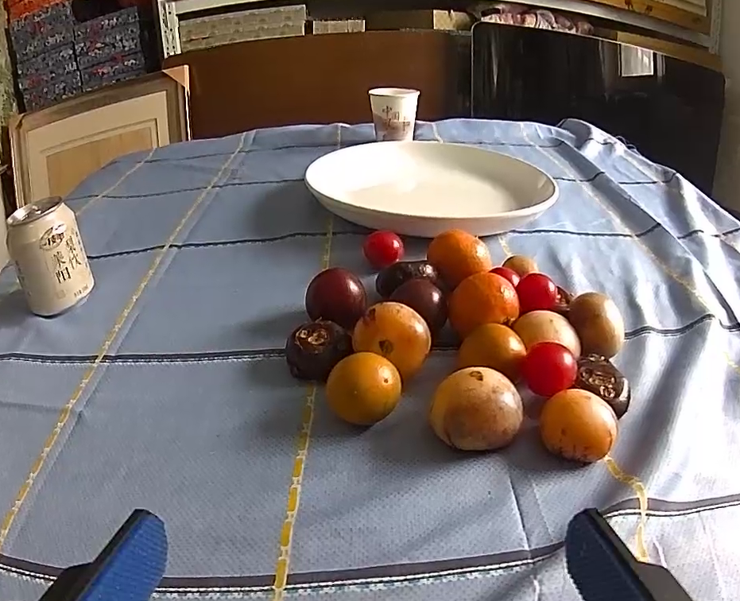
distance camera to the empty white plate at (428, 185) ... 22 in
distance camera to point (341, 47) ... 54 in
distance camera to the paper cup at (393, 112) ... 27 in
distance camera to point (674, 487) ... 8 in
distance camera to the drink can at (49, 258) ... 13 in
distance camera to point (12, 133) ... 50 in
